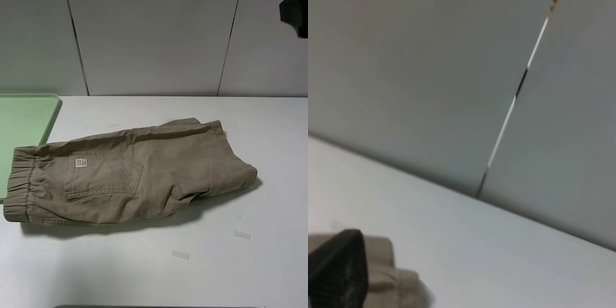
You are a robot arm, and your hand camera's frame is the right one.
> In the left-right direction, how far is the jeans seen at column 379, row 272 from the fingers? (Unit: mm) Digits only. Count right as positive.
-140
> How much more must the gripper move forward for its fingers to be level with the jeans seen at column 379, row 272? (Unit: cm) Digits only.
25.9
